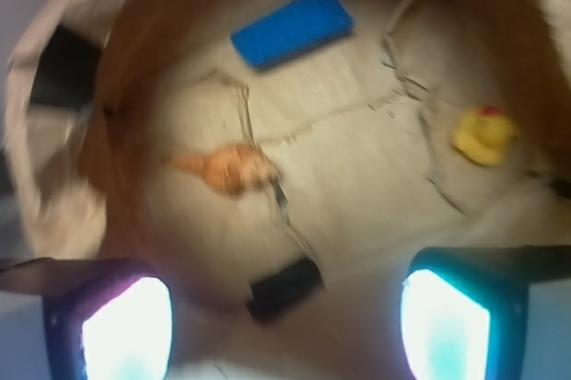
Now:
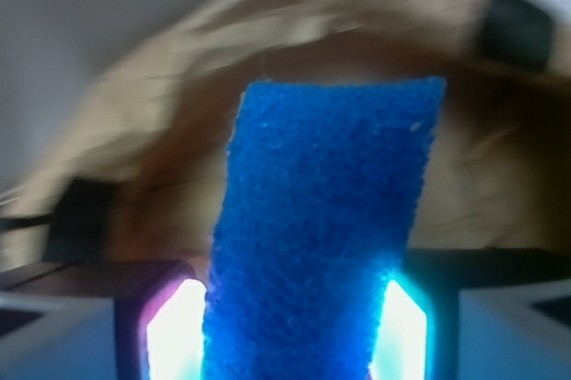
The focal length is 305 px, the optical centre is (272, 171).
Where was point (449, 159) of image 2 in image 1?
[373, 45]
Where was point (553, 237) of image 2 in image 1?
[472, 96]
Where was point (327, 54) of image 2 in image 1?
out of view
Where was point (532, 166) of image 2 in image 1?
[442, 39]
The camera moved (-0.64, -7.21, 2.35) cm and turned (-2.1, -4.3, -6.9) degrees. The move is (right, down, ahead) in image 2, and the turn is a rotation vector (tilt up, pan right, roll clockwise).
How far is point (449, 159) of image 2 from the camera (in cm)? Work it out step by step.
Match in image 1: (373, 45)
Lens distortion: small
Corrected for the turn = (373, 45) rotated by (2.1, 4.3, 6.9) degrees = (417, 43)
Disparity in y = 43 - 159 = -116 px
Pixels from centre = 43 - 171 = -128 px
Depth = (focal length × move down - pixels from centre × move ahead) / disparity = (305 × (-7.21) - (-128) × 2.35) / (-116) = (-2199.05 - (-300.8)) / (-116) = -1898.25 / (-116) = 16.4 cm
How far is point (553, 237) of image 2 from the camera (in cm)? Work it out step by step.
Match in image 1: (472, 96)
Lens distortion: too large to triangulate
Depth ≈ 14.6 cm
